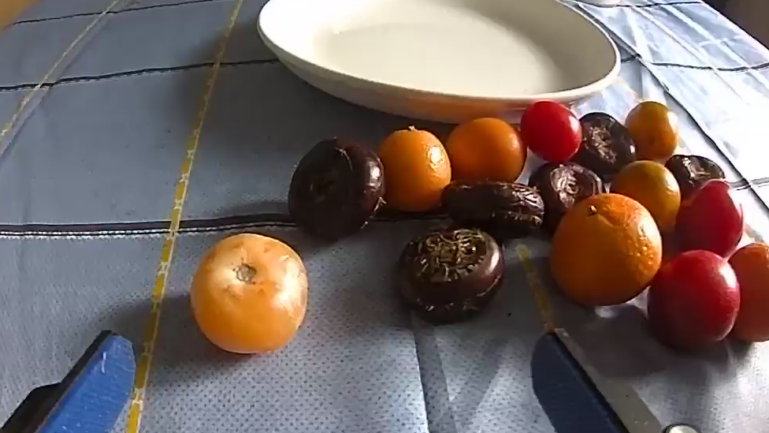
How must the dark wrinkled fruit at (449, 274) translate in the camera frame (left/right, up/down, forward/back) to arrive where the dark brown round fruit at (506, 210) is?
right 2.8cm / up 2.3cm / forward 1.6cm
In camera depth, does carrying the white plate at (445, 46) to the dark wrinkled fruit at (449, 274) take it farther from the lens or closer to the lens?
closer
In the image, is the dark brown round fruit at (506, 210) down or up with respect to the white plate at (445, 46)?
down
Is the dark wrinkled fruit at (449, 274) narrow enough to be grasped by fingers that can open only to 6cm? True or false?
true
